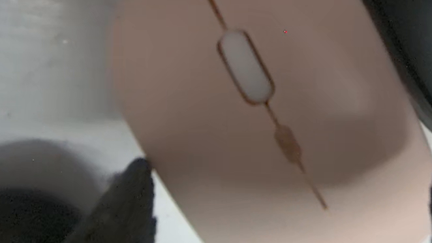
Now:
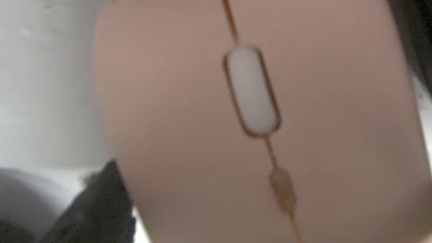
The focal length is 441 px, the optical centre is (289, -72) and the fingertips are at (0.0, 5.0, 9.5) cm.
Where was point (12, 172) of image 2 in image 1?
[62, 143]
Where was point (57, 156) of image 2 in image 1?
[104, 127]
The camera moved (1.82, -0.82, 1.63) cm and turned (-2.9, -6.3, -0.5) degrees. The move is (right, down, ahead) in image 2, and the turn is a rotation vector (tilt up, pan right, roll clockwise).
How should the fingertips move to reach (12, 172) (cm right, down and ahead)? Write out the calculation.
Match in image 1: (62, 143)
Lens distortion: small
Without the rotation = (62, 143) rotated by (2.9, 6.3, 0.5) degrees = (123, 105)
Parallax in x = 123 - 12 = 111 px
Pixels from centre = 123 - 289 = -166 px
Depth = (focal length * move right - pixels from centre * move ahead) / parallax = (441 * 1.82 - (-166) * 1.63) / 111 = (802.62 - (-270.58)) / 111 = 1073.2 / 111 = 9.7 cm
Right of the camera: about -6.1 cm
Down from the camera: about 5.0 cm
From the fingertips = (right, down, depth) - fingertips = (-6.1, 5.0, 9.7) - (0.0, 5.0, 9.5) = (-6.1, 0.0, 0.2) cm
Would closing now pinch that exact spot? no
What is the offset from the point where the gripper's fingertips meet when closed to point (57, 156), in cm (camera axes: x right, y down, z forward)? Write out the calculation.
Match in image 1: (104, 127)
Lens distortion: small
Without the rotation = (104, 127) rotated by (2.9, 6.3, 0.5) degrees = (160, 92)
Parallax in x = 160 - 57 = 103 px
Pixels from centre = 160 - 289 = -129 px
Depth = (focal length * move right - pixels from centre * move ahead) / parallax = (441 * 1.82 - (-129) * 1.63) / 103 = (802.62 - (-210.27)) / 103 = 1012.89 / 103 = 9.8 cm
Right of the camera: about -5.2 cm
Down from the camera: about 4.8 cm
From the fingertips = (right, down, depth) - fingertips = (-5.2, 4.8, 9.8) - (0.0, 5.0, 9.5) = (-5.2, -0.2, 0.3) cm
Would closing now pinch that exact spot? no
